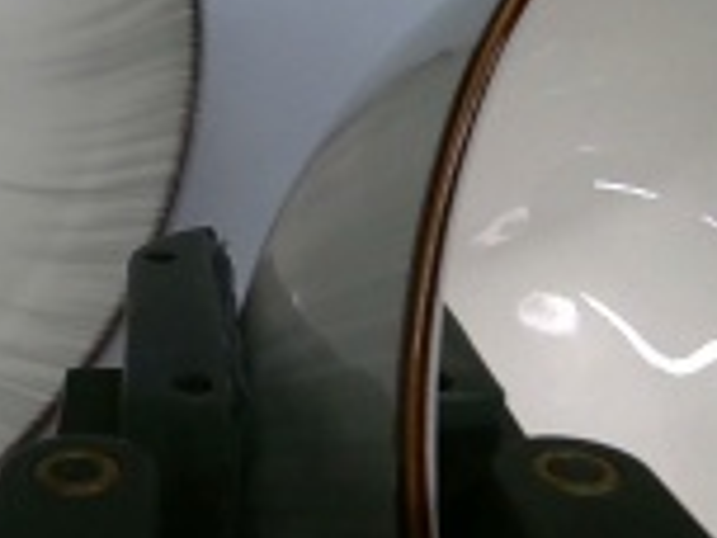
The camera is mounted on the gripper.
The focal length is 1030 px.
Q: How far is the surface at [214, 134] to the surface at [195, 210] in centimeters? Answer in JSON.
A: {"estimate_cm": 1.5}
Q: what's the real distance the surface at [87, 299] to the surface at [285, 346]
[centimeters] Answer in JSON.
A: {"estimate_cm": 6.1}
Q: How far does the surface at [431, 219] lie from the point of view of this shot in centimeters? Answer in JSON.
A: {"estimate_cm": 7.6}
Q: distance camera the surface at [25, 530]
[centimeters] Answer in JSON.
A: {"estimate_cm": 6.1}
